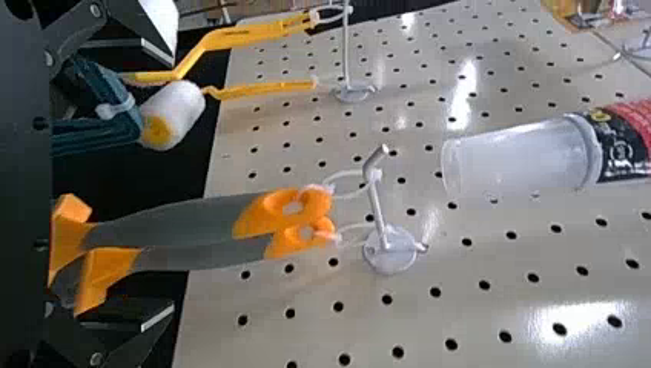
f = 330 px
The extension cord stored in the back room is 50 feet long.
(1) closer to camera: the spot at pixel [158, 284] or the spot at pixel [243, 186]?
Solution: the spot at pixel [158, 284]
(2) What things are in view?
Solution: Pegboard, metal hooks, grey and orange items, yellow-handled paint roller, clear cylinder with a dark and red label, black gripper parts
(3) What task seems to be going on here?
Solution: The gripper seems to be handling items that hang from a pegboard.
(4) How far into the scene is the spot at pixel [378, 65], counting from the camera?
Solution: 0.349 metres
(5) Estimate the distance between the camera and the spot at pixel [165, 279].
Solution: 0.231 metres
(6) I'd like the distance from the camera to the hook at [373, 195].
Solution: 0.161 metres
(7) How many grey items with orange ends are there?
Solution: Two
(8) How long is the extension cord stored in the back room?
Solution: The extension cord is 50 feet long.
